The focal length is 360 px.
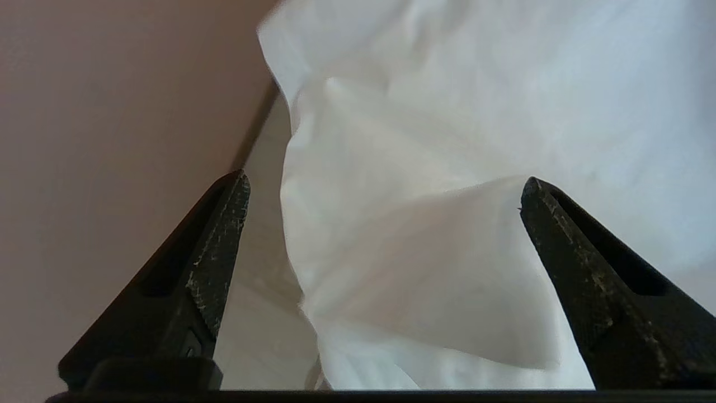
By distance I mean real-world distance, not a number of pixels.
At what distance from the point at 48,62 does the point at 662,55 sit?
2.958ft

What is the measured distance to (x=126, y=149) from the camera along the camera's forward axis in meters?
0.846

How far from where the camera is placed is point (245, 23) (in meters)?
0.976

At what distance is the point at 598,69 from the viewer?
0.706 ft

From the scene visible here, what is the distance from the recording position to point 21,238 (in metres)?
0.742

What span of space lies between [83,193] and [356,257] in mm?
814

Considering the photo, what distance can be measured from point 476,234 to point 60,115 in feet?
2.789

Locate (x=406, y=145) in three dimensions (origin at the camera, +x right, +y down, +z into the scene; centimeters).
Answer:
(3.5, -4.3, 26.7)

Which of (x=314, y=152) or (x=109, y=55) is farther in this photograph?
(x=109, y=55)

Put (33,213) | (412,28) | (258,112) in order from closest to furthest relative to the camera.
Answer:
(412,28) < (33,213) < (258,112)

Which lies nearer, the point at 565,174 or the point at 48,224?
the point at 565,174

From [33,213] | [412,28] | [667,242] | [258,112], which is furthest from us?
[258,112]

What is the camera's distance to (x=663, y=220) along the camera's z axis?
7.97 inches

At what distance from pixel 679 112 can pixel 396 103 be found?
17.0 cm

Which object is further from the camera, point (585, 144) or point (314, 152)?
point (314, 152)

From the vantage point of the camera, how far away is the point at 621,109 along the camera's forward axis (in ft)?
0.691

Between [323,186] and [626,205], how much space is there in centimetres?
20.7

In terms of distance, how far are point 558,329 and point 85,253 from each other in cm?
100.9

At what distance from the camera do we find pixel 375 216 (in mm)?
272

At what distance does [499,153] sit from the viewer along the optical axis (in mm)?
238

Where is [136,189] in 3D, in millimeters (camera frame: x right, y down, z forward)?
(-556, -36, 901)

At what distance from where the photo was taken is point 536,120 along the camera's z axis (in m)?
0.228

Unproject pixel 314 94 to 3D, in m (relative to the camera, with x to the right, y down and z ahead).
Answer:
(-0.042, -0.102, 0.338)
